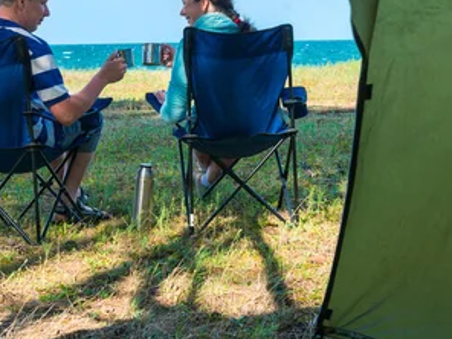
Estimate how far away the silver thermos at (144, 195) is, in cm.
350.0
